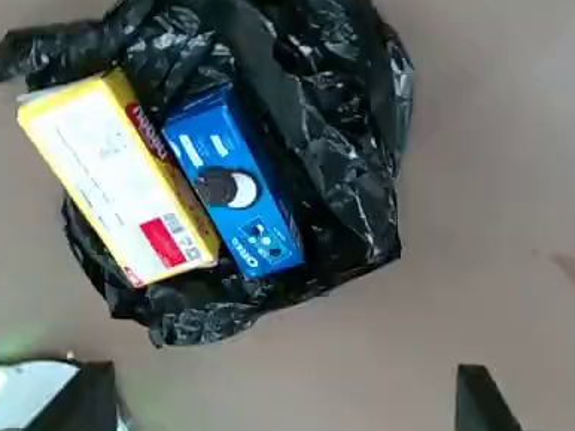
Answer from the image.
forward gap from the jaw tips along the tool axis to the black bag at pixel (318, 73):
29 centimetres
